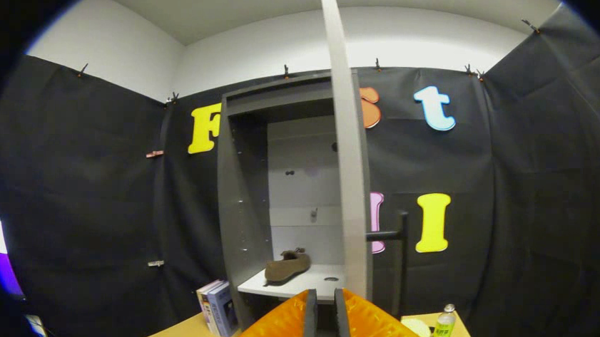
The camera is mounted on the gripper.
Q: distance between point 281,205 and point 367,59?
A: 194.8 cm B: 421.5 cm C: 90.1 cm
C
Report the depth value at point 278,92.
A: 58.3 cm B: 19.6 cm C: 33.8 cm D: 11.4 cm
A
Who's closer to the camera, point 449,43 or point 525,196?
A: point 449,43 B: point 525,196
B
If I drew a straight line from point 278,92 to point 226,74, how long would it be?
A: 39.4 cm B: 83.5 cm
B
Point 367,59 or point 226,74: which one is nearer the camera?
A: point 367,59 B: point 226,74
A
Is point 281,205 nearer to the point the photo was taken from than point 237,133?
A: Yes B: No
B
